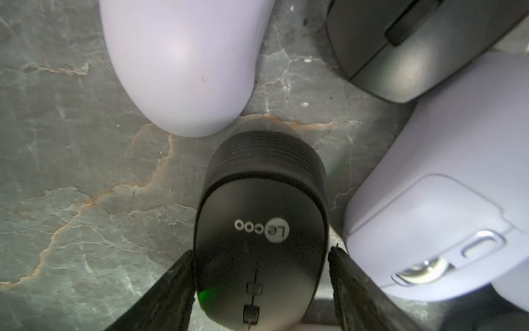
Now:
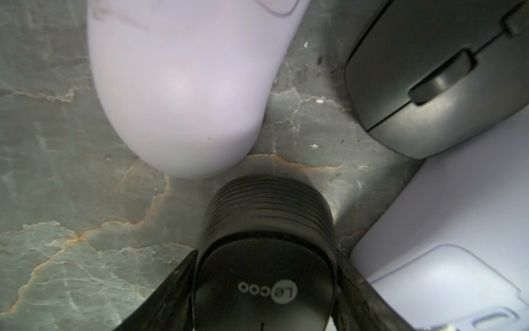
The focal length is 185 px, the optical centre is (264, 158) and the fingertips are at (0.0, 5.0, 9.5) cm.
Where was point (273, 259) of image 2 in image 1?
[266, 196]
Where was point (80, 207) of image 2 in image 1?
[94, 172]
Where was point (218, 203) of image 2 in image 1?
[216, 157]
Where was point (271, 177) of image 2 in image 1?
[264, 132]
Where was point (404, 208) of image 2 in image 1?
[393, 156]
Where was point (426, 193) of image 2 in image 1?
[413, 137]
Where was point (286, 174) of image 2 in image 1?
[279, 131]
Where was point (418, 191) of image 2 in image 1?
[406, 139]
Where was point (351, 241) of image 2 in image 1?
[346, 197]
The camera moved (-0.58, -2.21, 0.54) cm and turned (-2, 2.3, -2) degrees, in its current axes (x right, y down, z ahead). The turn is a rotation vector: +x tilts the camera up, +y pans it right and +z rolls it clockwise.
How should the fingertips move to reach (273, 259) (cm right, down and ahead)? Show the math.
Match in image 1: (266, 196)
Lens distortion: small
Corrected for the turn = (266, 196) rotated by (2, -2.3, 2) degrees = (257, 189)
Disparity in y = 189 - 259 = -70 px
Pixels from centre = 189 - 158 = 31 px
Depth = (focal length * move down - pixels from centre * move ahead) / disparity = (185 * (-2.21) - 31 * 0.54) / (-70) = (-408.85 - 16.74) / (-70) = -425.59 / (-70) = 6.1 cm
Right of the camera: about 0.3 cm
Down from the camera: about 3.1 cm
Offset = (right, down, depth) - fingertips = (0.3, 3.1, 6.1) - (0.0, 5.0, 9.5) = (0.3, -1.9, -3.4) cm
If I closed now, would that point be between the fingertips? no
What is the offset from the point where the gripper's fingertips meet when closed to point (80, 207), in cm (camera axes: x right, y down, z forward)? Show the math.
Match in image 1: (94, 172)
Lens distortion: small
Corrected for the turn = (94, 172) rotated by (2, -2.3, 2) degrees = (80, 160)
Disparity in y = 160 - 207 = -47 px
Pixels from centre = 160 - 158 = 2 px
Depth = (focal length * move down - pixels from centre * move ahead) / disparity = (185 * (-2.21) - 2 * 0.54) / (-47) = (-408.85 - 1.08) / (-47) = -409.93 / (-47) = 8.7 cm
Right of the camera = (x - centre x) * depth / focal length = (80 - 264) * 8.7 / 185 = -8.7 cm
Down from the camera = (y - centre y) * depth / focal length = (207 - 158) * 8.7 / 185 = 2.3 cm
Offset = (right, down, depth) - fingertips = (-8.7, 2.3, 8.7) - (0.0, 5.0, 9.5) = (-8.7, -2.7, -0.8) cm
If I closed now, would that point be between the fingertips? no
